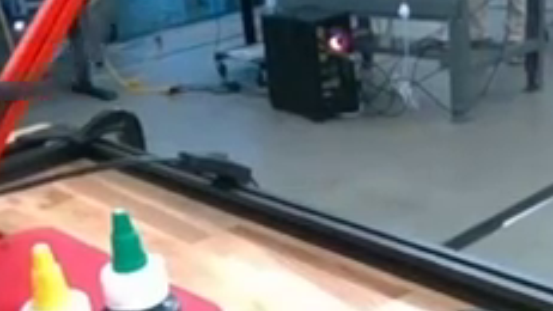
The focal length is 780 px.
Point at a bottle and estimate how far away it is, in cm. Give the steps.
Location: (135, 276)
Edge pixels: (104, 296), (165, 273)
Size in pixels = sqrt((165 - 104)^2 + (296 - 273)^2) = 65 px
True size: about 2.6 cm
Depth = focal length * true size / size in pixels = 780 * 2.6 / 65 = 31.2 cm
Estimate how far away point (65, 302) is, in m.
0.301
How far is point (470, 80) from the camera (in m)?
3.295
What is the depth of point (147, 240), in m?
0.596
